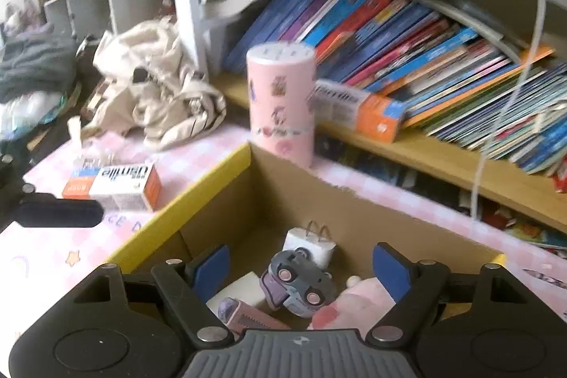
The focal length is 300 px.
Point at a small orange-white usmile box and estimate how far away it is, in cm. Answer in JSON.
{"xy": [114, 185], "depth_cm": 33.5}
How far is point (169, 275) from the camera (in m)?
0.083
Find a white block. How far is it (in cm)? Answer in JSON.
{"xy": [240, 290], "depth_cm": 24.0}
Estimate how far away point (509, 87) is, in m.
0.307
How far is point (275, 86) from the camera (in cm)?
31.7
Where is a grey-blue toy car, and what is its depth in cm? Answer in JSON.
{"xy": [299, 279], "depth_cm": 22.5}
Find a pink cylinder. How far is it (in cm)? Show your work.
Location: (281, 111)
Opposite edges: (249, 103), (312, 105)
Size in the image = √((312 - 249)² + (105 - 103)²) = 63 px
Physical size ≈ 7.6 cm
Depth = focal length · physical size / size in the image = 300 · 7.6 / 63 = 36.2 cm
